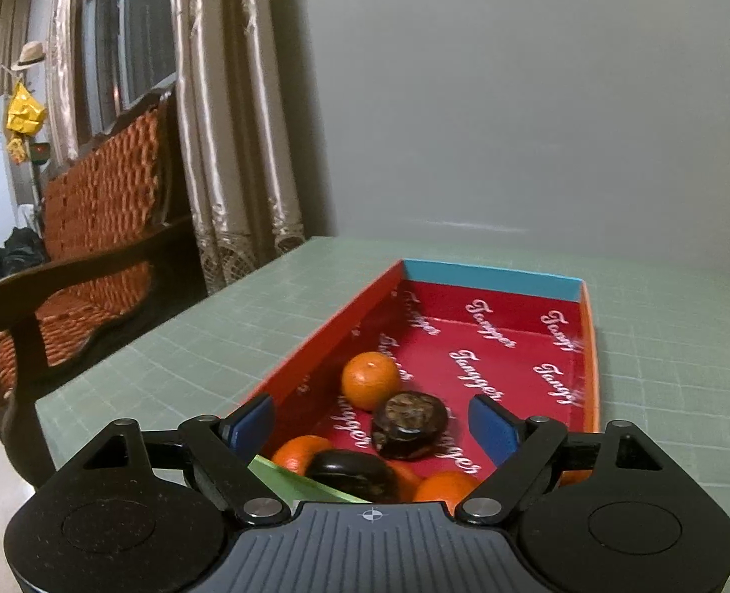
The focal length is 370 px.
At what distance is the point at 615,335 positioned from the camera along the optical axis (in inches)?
11.65

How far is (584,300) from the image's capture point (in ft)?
0.818

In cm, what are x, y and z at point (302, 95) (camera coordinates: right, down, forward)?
(-12.2, -39.3, 65.0)

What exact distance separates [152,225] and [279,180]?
0.331 m

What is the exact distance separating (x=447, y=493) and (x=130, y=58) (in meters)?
1.700

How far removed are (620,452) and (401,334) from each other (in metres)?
0.264

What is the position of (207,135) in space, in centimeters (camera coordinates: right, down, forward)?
(-28.5, -29.3, 59.1)

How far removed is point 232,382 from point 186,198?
583 millimetres

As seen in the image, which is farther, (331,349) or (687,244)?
(687,244)

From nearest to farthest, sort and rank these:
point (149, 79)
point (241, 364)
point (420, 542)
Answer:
1. point (420, 542)
2. point (241, 364)
3. point (149, 79)

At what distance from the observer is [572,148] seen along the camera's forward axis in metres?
0.453

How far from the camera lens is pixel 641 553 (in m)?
0.037

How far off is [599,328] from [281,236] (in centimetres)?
57.0

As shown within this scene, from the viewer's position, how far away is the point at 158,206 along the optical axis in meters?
0.731

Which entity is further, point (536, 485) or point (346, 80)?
point (346, 80)

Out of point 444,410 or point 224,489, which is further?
point 444,410

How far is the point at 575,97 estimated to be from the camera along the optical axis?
418 mm

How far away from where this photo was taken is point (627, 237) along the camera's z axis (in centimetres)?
45.2

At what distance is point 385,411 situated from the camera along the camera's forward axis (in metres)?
0.214

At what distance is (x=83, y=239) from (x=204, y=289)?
735mm

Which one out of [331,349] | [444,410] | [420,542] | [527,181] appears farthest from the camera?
[527,181]

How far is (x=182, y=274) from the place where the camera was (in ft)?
2.449

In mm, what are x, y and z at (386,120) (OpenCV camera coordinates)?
(36, -301, 591)
